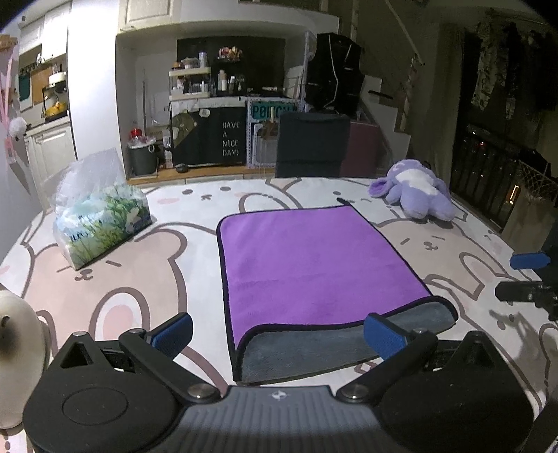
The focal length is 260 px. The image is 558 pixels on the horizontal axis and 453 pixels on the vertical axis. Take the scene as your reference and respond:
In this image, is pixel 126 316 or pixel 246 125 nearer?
pixel 126 316

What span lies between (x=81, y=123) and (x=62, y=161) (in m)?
0.398

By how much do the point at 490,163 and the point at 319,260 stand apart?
294.6 cm

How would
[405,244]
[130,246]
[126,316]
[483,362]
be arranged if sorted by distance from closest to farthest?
1. [483,362]
2. [126,316]
3. [130,246]
4. [405,244]

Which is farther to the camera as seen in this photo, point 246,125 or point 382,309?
point 246,125

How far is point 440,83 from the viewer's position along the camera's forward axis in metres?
2.071

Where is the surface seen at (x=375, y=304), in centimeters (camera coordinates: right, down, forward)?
(12.9, 6.7, 32.5)

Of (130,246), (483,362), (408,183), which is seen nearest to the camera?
(483,362)

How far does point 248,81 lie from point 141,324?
91.63 inches

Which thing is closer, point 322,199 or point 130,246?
point 130,246

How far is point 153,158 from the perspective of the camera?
190.3 centimetres

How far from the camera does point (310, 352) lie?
245 mm

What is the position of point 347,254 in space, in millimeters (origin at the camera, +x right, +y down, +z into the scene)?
(112, -1, 409)

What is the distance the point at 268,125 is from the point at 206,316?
1928 mm

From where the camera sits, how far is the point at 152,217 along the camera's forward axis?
18.48 inches

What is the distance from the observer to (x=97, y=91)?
1.311 m

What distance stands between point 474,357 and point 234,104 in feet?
6.998

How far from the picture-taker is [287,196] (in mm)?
564

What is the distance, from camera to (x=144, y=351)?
0.078 m

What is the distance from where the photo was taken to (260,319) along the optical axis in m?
0.295

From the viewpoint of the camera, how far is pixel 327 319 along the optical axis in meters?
0.302

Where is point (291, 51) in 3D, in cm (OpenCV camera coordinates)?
(11.3, -177.0, 176.5)

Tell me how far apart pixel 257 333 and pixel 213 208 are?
329 millimetres
